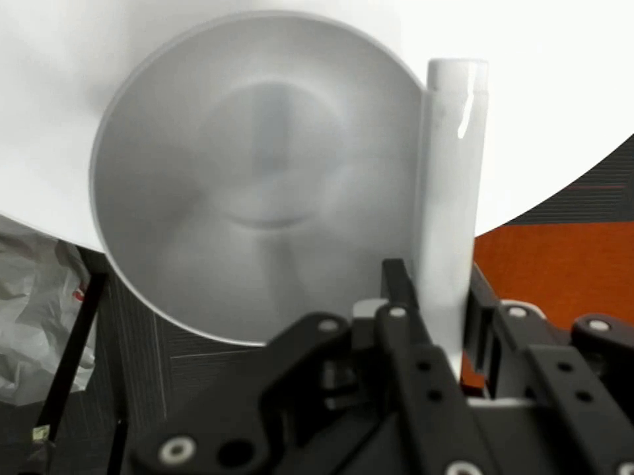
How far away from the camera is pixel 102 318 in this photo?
117.9 centimetres

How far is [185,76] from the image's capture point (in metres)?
0.229

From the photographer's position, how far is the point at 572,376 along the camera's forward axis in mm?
92

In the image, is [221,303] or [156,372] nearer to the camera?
[221,303]

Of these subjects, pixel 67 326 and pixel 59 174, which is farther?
pixel 67 326

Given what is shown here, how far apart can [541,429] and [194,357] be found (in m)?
1.298

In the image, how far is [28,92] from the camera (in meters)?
0.247

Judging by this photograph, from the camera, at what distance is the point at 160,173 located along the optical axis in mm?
250

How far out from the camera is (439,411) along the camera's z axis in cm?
8.3

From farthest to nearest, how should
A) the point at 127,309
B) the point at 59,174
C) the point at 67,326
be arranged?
the point at 127,309 → the point at 67,326 → the point at 59,174

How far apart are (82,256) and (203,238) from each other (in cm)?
93.9

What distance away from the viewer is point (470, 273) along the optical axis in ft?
0.501

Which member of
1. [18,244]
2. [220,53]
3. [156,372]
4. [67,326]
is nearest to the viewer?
[220,53]

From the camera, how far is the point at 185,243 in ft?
0.846

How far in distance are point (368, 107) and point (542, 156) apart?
142mm

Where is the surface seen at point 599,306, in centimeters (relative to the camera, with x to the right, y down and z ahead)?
(85.9, 21.0, 143.2)

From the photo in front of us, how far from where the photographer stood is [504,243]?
1242 mm

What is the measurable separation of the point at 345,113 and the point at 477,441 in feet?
0.764

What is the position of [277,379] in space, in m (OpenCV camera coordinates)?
(-0.008, 0.029, 0.100)

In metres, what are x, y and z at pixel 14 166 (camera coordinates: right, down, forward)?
(-0.158, -0.037, 0.263)

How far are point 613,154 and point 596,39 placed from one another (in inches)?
41.05

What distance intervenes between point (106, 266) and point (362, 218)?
3.184 feet

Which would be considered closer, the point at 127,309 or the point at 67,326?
the point at 67,326
